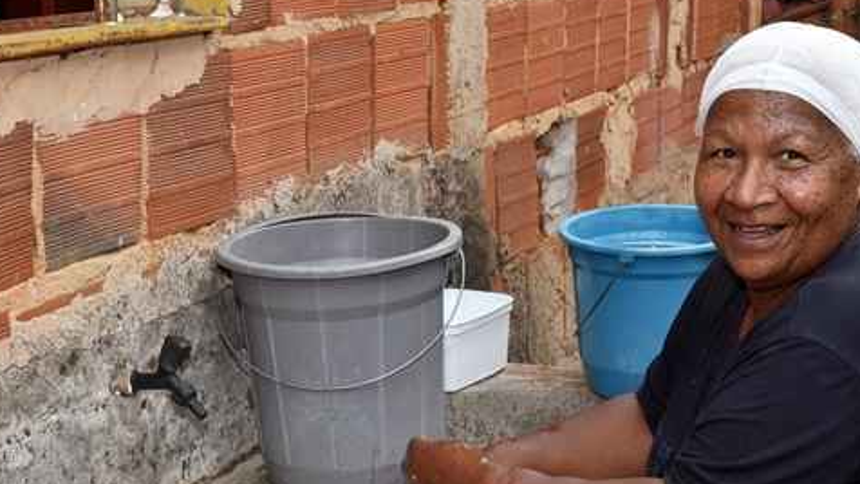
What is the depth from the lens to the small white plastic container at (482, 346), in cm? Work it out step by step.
Edges: (462, 288), (459, 391)
Actual size across the line of sight ≈ 23.3 cm
Size in pixels = √((462 - 459)² + (391 - 288)²) = 103 px
Focal length ≈ 1650 px
Distance = focal length · actual size / size in pixels = 1650 · 23.3 / 103 = 373.3 cm
